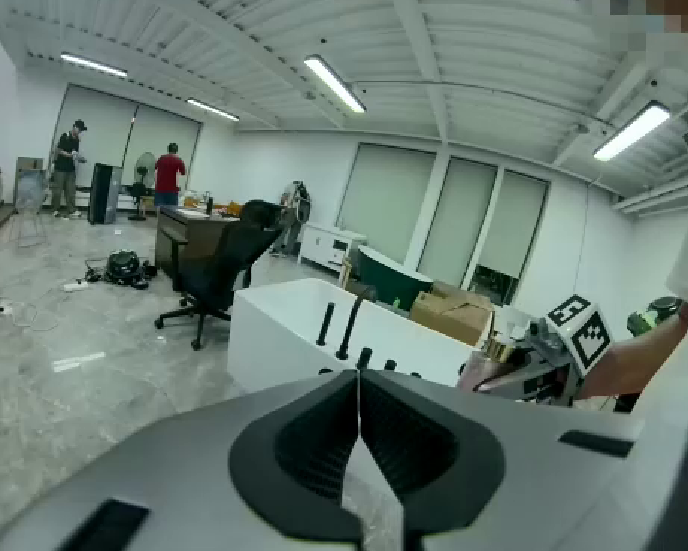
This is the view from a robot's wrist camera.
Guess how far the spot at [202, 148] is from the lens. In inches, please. 189.6in.
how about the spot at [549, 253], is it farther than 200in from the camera No.
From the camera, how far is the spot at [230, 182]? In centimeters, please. 571.8cm.
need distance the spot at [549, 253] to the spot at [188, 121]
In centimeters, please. 789.7cm.
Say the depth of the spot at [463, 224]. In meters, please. 3.242m.
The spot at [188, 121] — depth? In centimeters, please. 430.2cm.
